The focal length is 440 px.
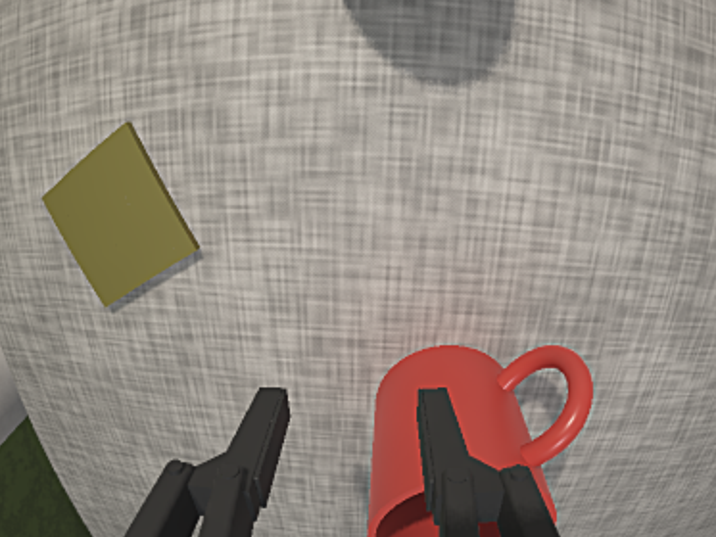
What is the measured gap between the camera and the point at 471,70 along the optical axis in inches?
6.43

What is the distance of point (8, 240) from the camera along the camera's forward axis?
0.207 metres

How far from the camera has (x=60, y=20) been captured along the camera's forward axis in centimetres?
16.3

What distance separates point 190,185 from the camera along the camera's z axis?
0.189m

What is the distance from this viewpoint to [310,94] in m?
0.172

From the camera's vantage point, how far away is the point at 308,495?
0.253 metres

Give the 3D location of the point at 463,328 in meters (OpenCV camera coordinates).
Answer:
(0.050, 0.028, 0.204)

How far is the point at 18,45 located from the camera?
167 millimetres

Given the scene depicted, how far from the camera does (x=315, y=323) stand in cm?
20.8

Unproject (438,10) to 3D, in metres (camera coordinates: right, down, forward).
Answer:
(0.031, -0.104, 0.156)

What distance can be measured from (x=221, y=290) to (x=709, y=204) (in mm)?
246

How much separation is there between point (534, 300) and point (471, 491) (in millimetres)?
128

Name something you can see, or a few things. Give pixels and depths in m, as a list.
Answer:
- tile (119, 217): 0.192 m
- mug (484, 438): 0.145 m

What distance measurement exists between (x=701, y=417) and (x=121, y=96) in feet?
1.239
